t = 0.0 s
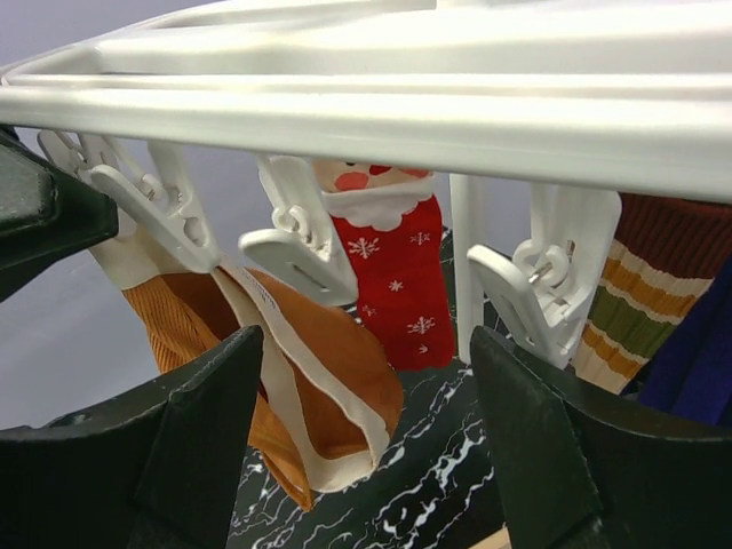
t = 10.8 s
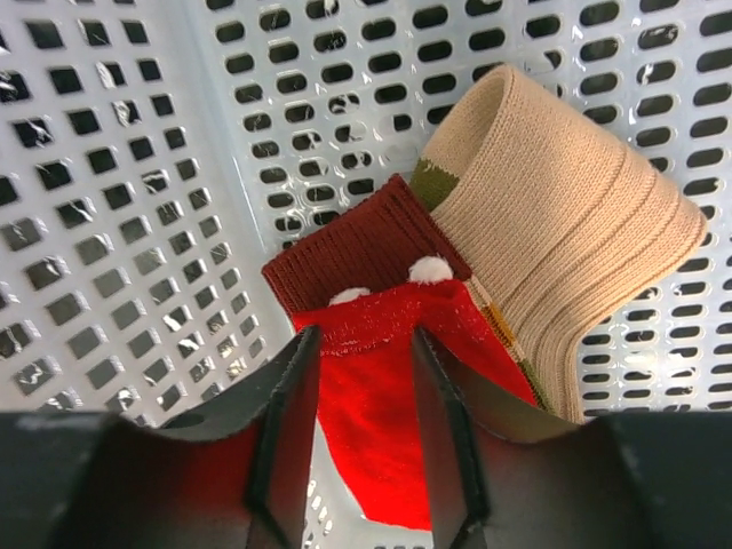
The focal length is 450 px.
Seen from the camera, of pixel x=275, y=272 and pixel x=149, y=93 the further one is pixel x=275, y=272.
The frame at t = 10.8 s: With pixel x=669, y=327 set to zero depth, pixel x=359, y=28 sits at -31 millimeters.
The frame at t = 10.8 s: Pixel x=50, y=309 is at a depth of 111 millimeters.
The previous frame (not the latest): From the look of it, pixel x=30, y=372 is 614 millimeters from the camera.
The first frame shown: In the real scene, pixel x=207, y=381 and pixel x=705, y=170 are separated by 100 millimeters, point to point.
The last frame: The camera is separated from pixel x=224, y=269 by 164 millimeters.
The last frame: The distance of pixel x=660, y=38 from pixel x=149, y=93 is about 153 millimeters.
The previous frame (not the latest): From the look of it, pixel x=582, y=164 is 70 millimeters from the camera.
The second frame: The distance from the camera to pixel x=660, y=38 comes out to 129 millimeters.
